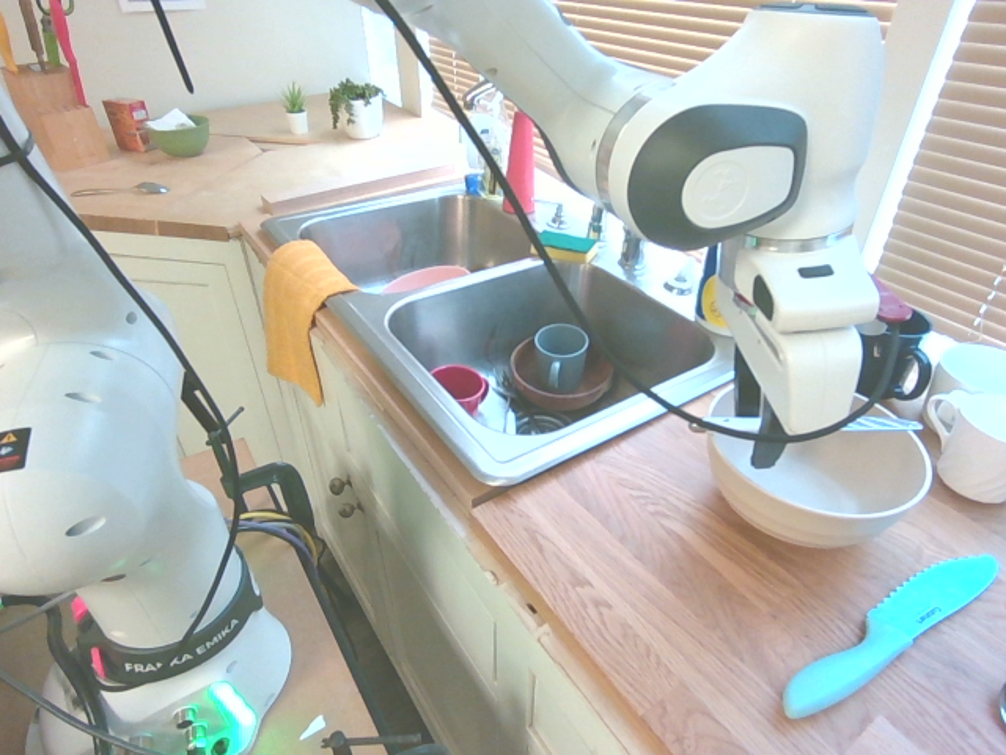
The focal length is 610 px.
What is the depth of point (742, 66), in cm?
34.2
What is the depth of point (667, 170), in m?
0.34
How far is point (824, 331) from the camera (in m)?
0.39
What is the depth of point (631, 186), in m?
0.35
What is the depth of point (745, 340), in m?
0.50
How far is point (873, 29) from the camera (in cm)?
34.1
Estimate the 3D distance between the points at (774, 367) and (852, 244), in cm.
9.4
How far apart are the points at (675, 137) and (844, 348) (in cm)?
17.4
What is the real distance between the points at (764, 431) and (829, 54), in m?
0.27
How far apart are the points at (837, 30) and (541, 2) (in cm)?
17.2
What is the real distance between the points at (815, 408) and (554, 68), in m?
0.28
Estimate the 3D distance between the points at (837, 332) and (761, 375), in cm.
8.0
